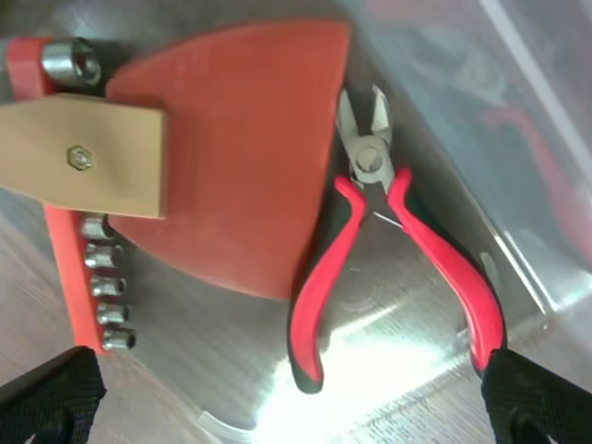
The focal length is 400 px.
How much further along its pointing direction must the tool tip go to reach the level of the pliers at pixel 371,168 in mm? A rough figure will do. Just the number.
52
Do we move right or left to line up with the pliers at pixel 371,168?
right
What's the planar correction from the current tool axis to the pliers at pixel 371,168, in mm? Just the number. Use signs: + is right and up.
27, 33
